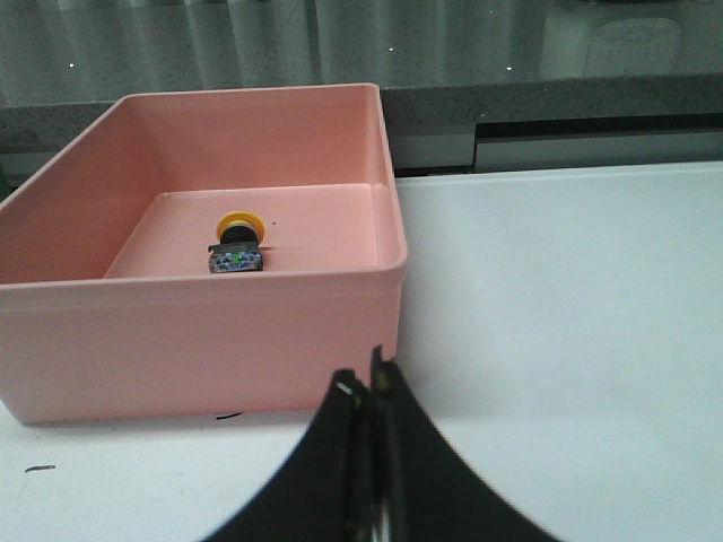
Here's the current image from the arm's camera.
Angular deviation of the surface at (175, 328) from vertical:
3 deg
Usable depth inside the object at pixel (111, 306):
9.9 cm
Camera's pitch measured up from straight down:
56 deg
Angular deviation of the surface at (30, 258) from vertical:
4 deg
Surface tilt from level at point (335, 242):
1 deg
